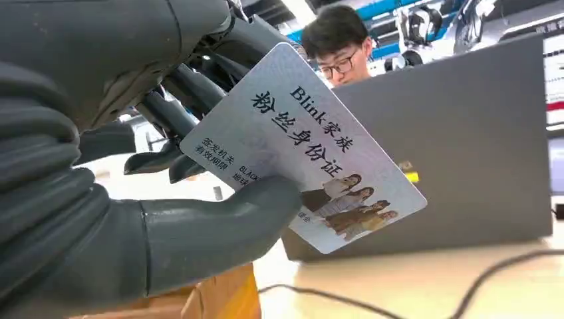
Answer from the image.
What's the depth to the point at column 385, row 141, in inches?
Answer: 14.8 inches
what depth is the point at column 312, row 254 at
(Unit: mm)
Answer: 455 millimeters
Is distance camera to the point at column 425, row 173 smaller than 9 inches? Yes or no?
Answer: No
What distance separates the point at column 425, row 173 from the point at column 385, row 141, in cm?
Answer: 6.7 centimeters
